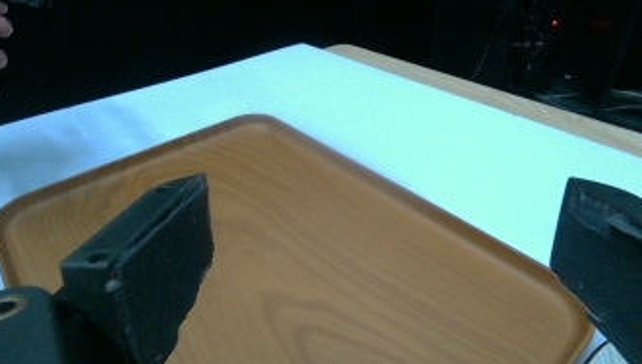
### How far is the spot at (258,146) from me, looking through this camera?
a) 43.7 centimetres
b) 14.6 centimetres
c) 21.0 centimetres
d) 30.3 centimetres
a

### Can you tell me whether the spot at (2,212) or the spot at (95,121) is closer to the camera?
a) the spot at (2,212)
b) the spot at (95,121)
a

### Where along the depth axis is the spot at (176,35), counting from the camera?
a) 118.2 centimetres
b) 28.6 centimetres
c) 58.1 centimetres
a

### which one is more distant the spot at (457,115) or the spot at (523,163)
a) the spot at (457,115)
b) the spot at (523,163)
a

### What's the camera's distance to the spot at (641,138)?
a) 45.8 centimetres
b) 21.1 centimetres
c) 99.5 centimetres
a

### Distance of the spot at (176,35) relative to the spot at (95,121)?
a) 76.0 centimetres
b) 43.1 centimetres
c) 24.5 centimetres
d) 134.0 centimetres
a

### I'd like to know the distance between the spot at (523,163) and the spot at (2,212).
a) 89.1 centimetres
b) 45.5 centimetres
b

### What's the distance between the spot at (641,138) and the spot at (258,146)?
a) 77.6 centimetres
b) 42.9 centimetres
c) 140.6 centimetres
d) 254.6 centimetres
b

